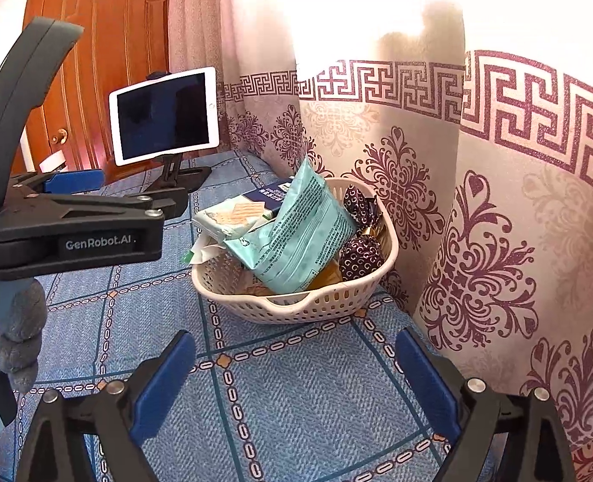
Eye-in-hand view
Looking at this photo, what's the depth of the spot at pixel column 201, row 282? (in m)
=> 0.193 m
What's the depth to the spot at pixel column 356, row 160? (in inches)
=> 11.4 in
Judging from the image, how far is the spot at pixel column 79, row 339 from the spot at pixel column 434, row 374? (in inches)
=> 12.7 in
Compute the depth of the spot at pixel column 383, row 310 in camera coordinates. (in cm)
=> 22.1 cm
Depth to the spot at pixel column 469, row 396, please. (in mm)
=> 58 mm
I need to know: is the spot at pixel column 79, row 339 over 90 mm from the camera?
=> yep
